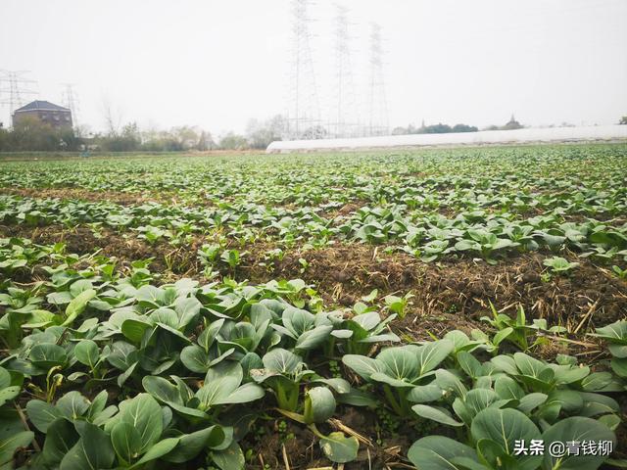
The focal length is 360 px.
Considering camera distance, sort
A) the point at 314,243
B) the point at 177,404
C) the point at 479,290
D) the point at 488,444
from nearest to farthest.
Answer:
the point at 488,444 → the point at 177,404 → the point at 479,290 → the point at 314,243

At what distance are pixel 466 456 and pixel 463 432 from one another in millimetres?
320

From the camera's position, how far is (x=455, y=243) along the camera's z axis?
3840mm

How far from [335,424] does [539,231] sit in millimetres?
3055

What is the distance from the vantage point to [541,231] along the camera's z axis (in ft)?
11.7

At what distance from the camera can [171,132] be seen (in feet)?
201

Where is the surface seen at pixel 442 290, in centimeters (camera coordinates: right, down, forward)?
(106, 46, 295)

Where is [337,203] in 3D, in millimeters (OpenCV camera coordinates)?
(416, -551, 6195)

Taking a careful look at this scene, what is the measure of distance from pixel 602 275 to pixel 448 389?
2.30 metres

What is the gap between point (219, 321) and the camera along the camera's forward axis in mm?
1765

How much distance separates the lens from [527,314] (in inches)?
102

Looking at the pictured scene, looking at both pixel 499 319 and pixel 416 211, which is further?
pixel 416 211

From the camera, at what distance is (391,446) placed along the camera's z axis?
145 cm

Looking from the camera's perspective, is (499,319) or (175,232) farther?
(175,232)

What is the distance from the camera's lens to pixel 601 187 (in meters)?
7.03

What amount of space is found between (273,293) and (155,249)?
2.43 meters

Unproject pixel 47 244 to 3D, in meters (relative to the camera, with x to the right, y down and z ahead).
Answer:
(-3.44, 0.12, 4.63)

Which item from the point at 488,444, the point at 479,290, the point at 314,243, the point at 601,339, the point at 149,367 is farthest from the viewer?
the point at 314,243

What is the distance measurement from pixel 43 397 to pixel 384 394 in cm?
158

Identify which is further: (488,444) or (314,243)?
(314,243)

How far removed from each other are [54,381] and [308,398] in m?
1.18

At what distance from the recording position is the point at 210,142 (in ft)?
207

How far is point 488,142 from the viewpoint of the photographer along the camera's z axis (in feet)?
128
